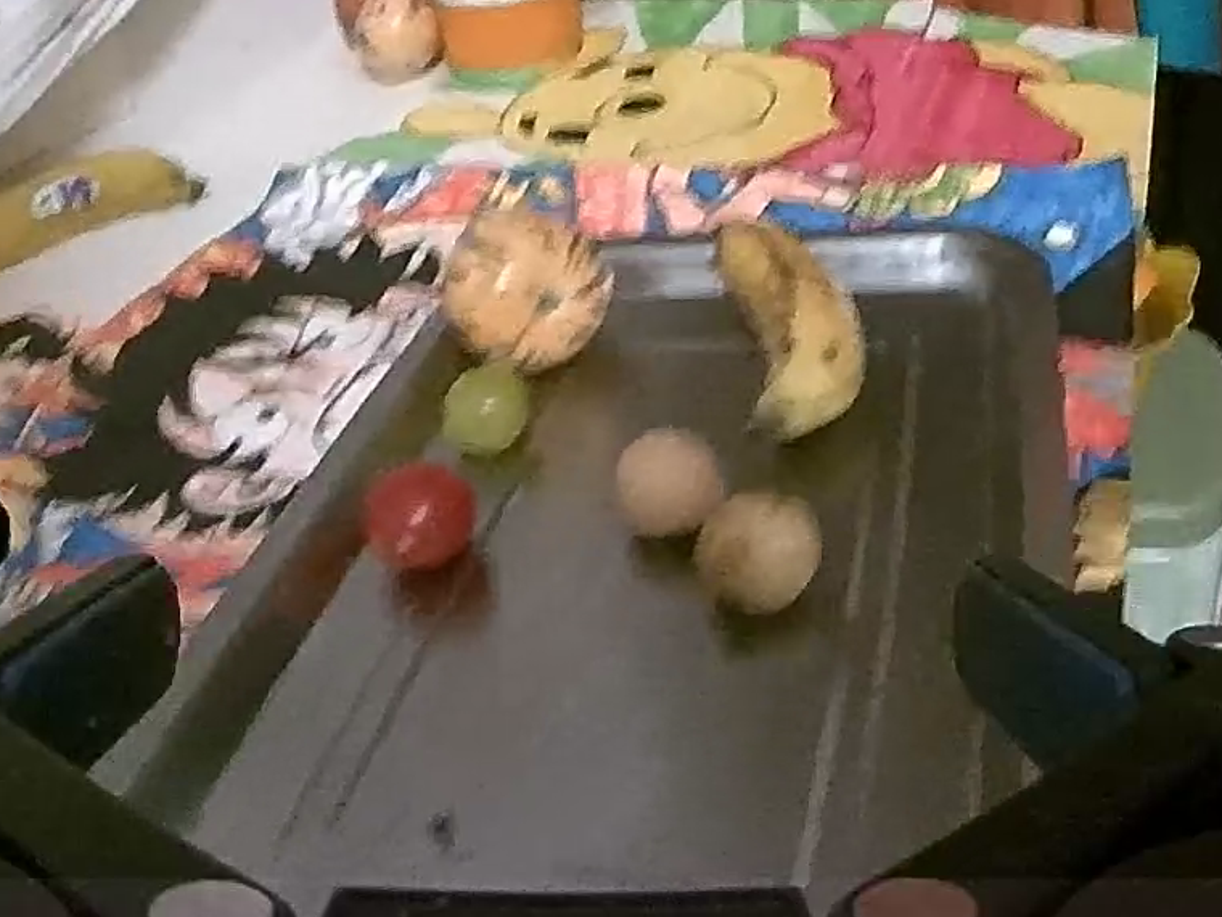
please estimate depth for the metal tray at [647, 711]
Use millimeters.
From the look of it, the metal tray at [647, 711] is 258 mm from the camera.
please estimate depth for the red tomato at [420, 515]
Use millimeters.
From the look of it, the red tomato at [420, 515] is 303 mm from the camera.
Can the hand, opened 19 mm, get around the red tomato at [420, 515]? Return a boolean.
False
